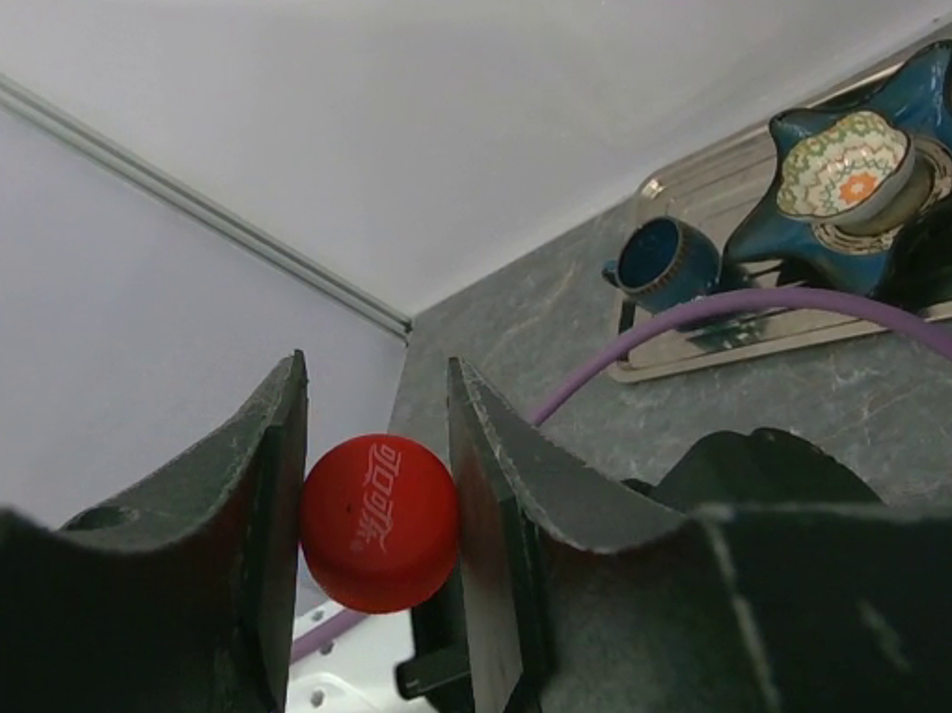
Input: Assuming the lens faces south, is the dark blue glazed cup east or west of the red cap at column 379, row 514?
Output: West.
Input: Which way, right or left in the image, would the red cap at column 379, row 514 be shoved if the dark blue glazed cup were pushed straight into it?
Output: Left.
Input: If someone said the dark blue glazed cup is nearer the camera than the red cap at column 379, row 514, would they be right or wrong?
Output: Wrong.
